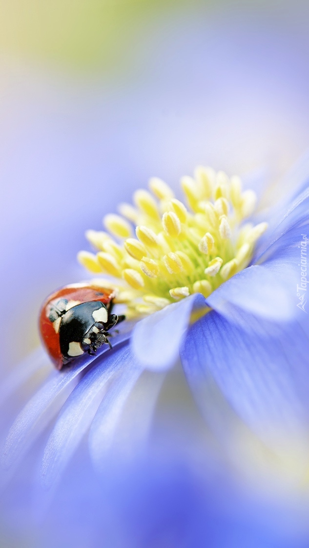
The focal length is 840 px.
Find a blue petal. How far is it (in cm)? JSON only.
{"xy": [79, 414], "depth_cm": 4.6}
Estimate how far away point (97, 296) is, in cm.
5.2
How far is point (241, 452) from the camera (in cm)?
5.3
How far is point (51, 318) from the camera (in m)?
0.052
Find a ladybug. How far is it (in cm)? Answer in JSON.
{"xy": [76, 322], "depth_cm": 5.1}
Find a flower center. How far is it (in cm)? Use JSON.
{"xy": [175, 242], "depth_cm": 5.7}
